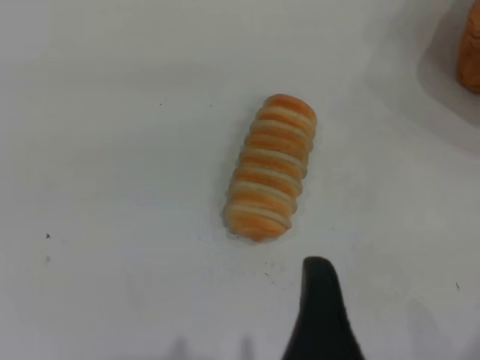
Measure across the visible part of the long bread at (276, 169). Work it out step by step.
Actual size ≈ 6.3 cm
Edges: (238, 158), (303, 178)
Size in the image = √((303 − 238)² + (178 − 158)²) = 68 px
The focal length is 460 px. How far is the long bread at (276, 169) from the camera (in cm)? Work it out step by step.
Depth = focal length × actual size ÷ size in the image = 460 × 6.3 ÷ 68 = 42.6 cm
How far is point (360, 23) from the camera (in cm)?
53.2
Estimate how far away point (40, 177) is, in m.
0.42
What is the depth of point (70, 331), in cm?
37.5
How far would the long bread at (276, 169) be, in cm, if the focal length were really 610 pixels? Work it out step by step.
Depth = focal length × actual size ÷ size in the image = 610 × 6.3 ÷ 68 = 56.5 cm
